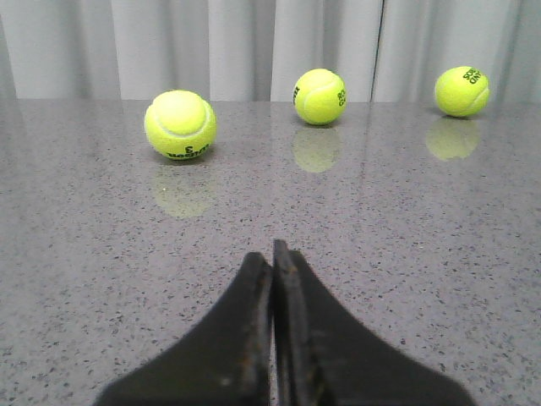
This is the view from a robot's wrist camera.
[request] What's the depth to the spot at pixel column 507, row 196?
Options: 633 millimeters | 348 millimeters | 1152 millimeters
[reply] 348 millimeters
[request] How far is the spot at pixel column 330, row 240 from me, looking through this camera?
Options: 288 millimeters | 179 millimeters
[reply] 288 millimeters
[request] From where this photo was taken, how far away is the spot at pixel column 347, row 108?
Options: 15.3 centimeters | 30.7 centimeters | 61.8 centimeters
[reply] 61.8 centimeters
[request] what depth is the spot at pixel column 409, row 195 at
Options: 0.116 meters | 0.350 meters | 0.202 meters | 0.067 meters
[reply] 0.350 meters
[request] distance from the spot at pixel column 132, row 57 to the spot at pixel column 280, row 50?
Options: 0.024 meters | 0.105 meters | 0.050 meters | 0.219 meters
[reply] 0.219 meters
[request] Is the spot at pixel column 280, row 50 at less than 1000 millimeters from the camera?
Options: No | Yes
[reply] Yes
